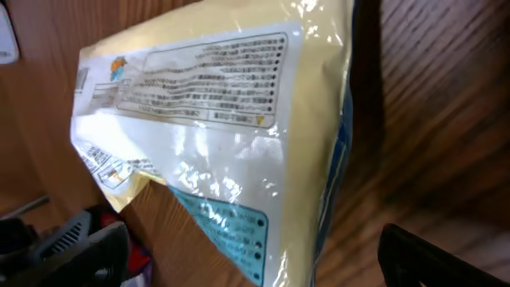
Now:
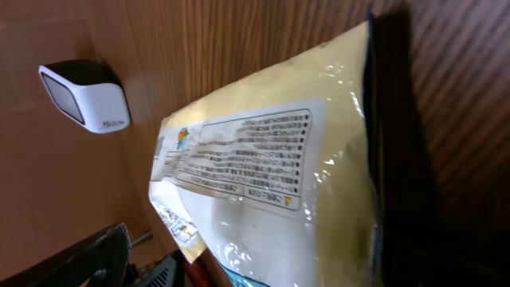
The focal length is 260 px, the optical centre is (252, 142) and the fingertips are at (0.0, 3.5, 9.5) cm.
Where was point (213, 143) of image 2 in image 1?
[165, 71]
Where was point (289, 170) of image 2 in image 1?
[263, 90]
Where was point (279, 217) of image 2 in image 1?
[249, 136]
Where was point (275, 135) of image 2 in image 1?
[246, 58]
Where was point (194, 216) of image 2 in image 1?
[146, 145]
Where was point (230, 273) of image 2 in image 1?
[192, 197]
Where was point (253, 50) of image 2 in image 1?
out of view
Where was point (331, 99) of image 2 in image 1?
[312, 21]
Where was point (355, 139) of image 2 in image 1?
[332, 59]
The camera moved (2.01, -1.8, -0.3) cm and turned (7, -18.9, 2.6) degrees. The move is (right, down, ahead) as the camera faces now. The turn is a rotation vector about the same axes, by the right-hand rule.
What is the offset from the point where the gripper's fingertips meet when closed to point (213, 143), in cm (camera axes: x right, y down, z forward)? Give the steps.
Match in image 1: (165, 71)
Lens distortion: small
Corrected for the turn = (165, 71) rotated by (-7, 18.9, -2.6) degrees = (253, 109)
Parallax in x = 253 - 213 = 40 px
Pixels from centre = 253 - 252 = 1 px
Depth = (focal length * move right - pixels from centre * move ahead) / parallax = (260 * 2.01 - 1 * (-0.3)) / 40 = (522.6 - (-0.3)) / 40 = 522.9 / 40 = 13.1 cm
Right of the camera = (x - centre x) * depth / focal length = (213 - 252) * 13.1 / 260 = -2.0 cm
Down from the camera = (y - centre y) * depth / focal length = (143 - 142) * 13.1 / 260 = 0.1 cm
From the fingertips = (right, down, depth) - fingertips = (-2.0, 0.1, 13.1) - (0.0, 3.5, 9.5) = (-2.0, -3.4, 3.6) cm
Would the fingertips close on that exact spot? no
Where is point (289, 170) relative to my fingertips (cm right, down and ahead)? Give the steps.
Match in image 1: (263, 90)
Lens distortion: small
Corrected for the turn = (263, 90) rotated by (-7, 18.9, -2.6) degrees = (351, 118)
Parallax in x = 351 - 289 = 62 px
Pixels from centre = 351 - 252 = 99 px
Depth = (focal length * move right - pixels from centre * move ahead) / parallax = (260 * 2.01 - 99 * (-0.3)) / 62 = (522.6 - (-29.7)) / 62 = 552.3 / 62 = 8.9 cm
Right of the camera = (x - centre x) * depth / focal length = (289 - 252) * 8.9 / 260 = 1.3 cm
Down from the camera = (y - centre y) * depth / focal length = (170 - 142) * 8.9 / 260 = 1.0 cm
From the fingertips = (right, down, depth) - fingertips = (1.3, 1.0, 8.9) - (0.0, 3.5, 9.5) = (1.3, -2.5, -0.6) cm
Would the fingertips close on that exact spot? no
